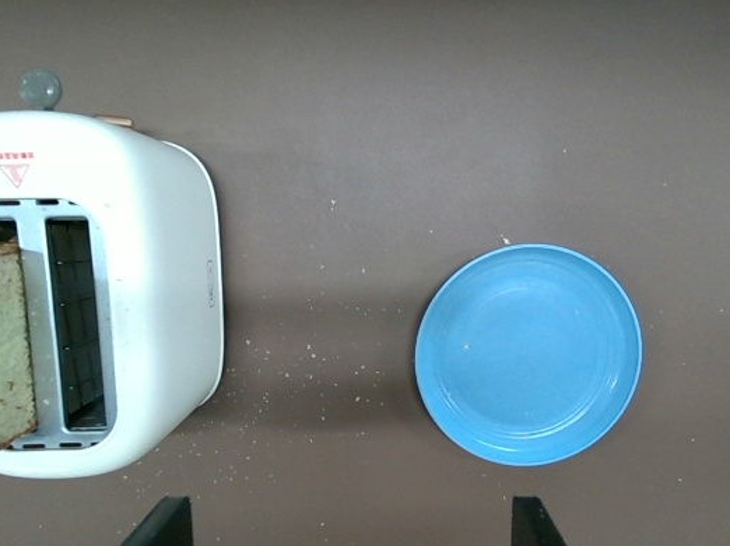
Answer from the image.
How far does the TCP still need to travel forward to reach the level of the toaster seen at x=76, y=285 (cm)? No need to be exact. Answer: 18 cm.
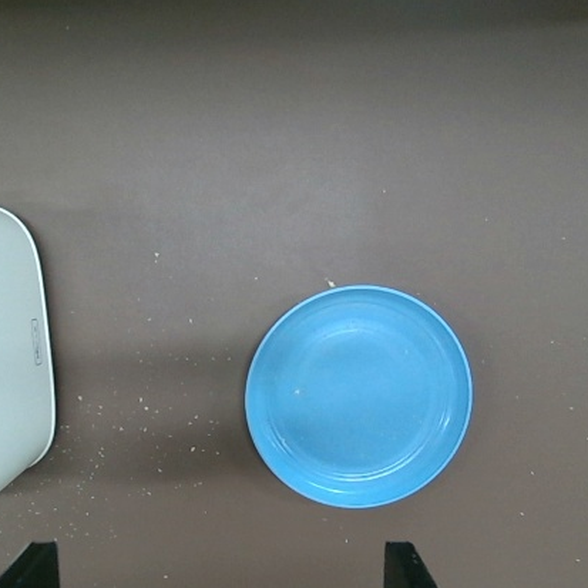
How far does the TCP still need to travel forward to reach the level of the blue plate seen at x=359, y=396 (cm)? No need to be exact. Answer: 33 cm.
